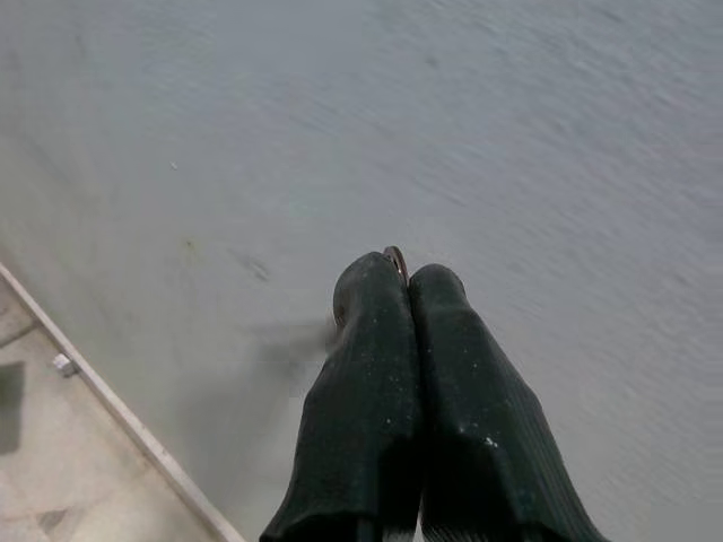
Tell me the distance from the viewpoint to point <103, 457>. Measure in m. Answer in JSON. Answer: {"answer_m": 0.782}
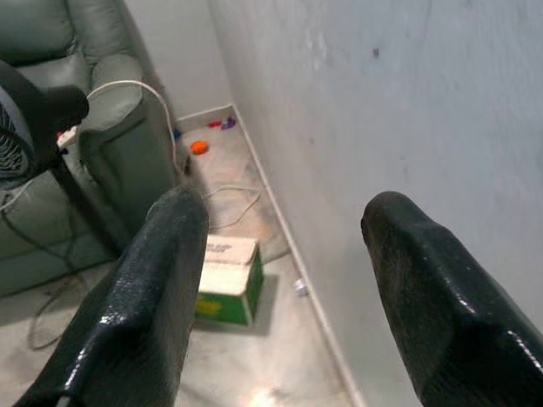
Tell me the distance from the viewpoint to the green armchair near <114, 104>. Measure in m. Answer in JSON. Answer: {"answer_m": 0.854}
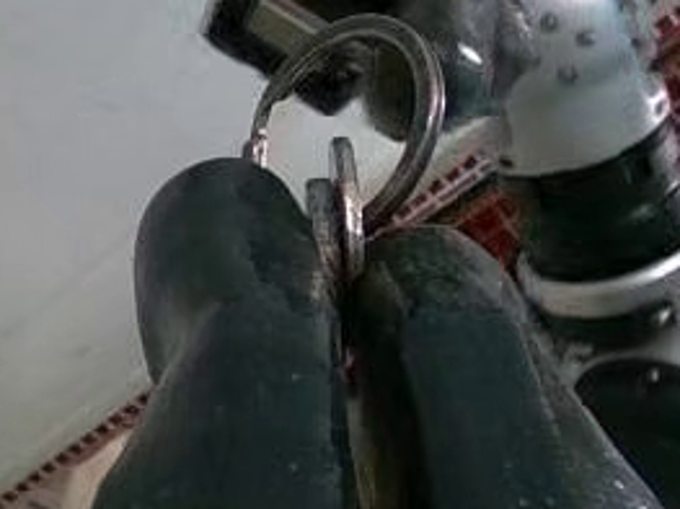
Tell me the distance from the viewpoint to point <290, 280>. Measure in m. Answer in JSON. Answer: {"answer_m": 0.080}
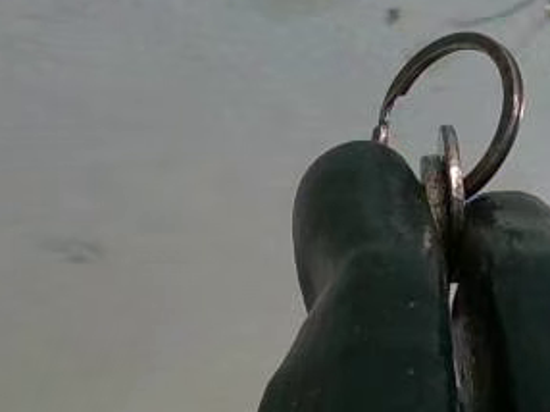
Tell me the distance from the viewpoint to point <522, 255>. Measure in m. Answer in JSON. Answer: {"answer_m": 0.074}
